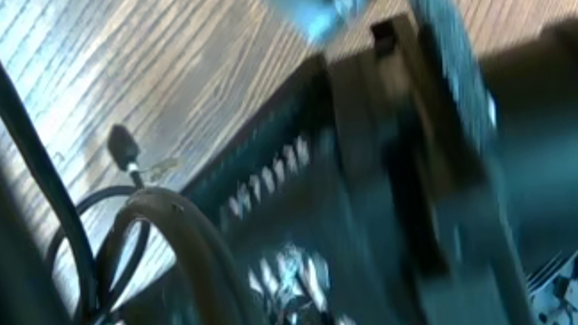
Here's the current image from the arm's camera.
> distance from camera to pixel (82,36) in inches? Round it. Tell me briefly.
Close to 12 in.
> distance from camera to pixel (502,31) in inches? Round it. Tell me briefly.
Close to 19 in.
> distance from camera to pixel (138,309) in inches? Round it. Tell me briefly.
Close to 6 in.
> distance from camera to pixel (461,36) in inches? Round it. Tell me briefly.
Close to 5 in.
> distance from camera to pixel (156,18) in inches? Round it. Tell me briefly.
Close to 13 in.
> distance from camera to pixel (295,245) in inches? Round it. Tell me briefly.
Close to 5 in.
